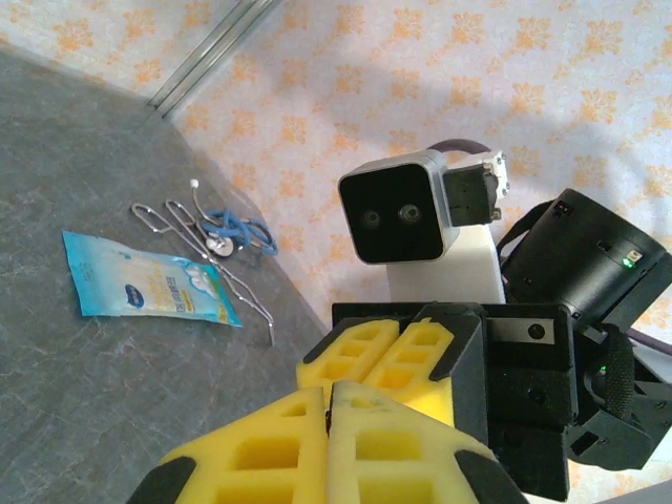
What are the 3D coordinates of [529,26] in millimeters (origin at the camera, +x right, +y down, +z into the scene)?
(295, -336, 607)

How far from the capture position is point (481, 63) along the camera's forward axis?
2.065ft

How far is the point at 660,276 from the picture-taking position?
209 millimetres

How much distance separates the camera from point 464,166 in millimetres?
160

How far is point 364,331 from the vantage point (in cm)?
15.5

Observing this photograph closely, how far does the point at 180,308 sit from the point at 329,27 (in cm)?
53.4

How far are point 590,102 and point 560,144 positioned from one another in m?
0.070

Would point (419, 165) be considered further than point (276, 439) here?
Yes

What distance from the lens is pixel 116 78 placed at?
64.5 cm

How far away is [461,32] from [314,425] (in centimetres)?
70.3

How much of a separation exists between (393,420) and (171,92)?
0.789 metres

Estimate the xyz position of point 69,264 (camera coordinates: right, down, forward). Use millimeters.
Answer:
(-215, 9, 338)

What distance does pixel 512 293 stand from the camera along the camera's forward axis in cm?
22.1

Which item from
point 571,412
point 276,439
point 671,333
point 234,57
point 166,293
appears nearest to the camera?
point 276,439

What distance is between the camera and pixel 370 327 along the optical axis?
15.6 cm

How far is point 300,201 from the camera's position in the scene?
2.374ft

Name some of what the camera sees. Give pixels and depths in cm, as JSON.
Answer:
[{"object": "crinkly blue packet", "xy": [152, 289], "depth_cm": 38.3}]

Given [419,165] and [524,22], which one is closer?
[419,165]
